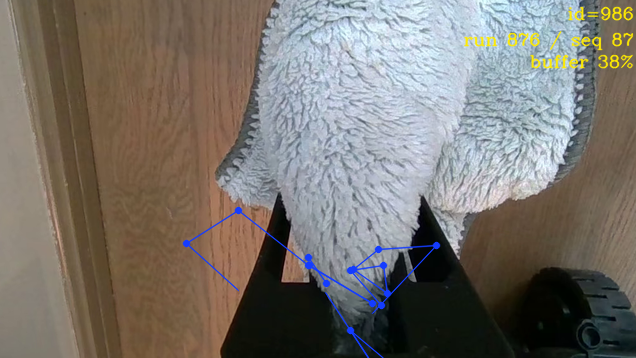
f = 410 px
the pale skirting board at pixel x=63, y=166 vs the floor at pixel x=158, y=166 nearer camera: the pale skirting board
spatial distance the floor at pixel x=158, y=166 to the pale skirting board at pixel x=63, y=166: 10.0 centimetres
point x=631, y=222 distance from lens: 53.0 centimetres
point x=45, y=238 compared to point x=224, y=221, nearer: point x=45, y=238
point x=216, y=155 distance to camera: 48.4 centimetres
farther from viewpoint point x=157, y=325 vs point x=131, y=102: point x=157, y=325
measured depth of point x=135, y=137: 46.9 centimetres
